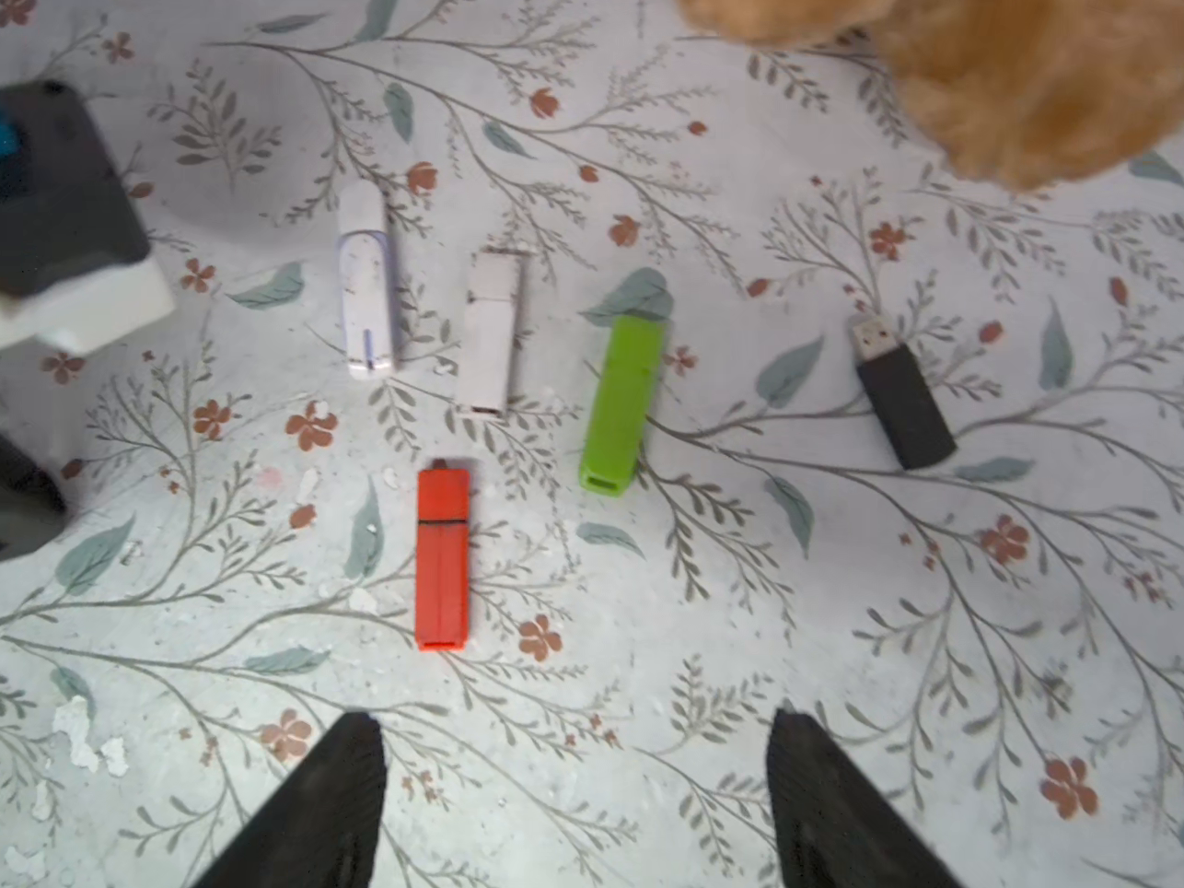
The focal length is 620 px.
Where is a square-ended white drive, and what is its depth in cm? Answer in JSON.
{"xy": [493, 332], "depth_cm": 21.6}
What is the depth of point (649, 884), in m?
0.20
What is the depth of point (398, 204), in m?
0.23
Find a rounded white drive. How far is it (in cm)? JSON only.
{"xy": [365, 281], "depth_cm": 21.5}
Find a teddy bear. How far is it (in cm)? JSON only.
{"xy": [991, 3], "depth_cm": 15.8}
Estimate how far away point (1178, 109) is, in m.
0.15
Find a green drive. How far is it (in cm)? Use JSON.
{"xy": [622, 405], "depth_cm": 21.1}
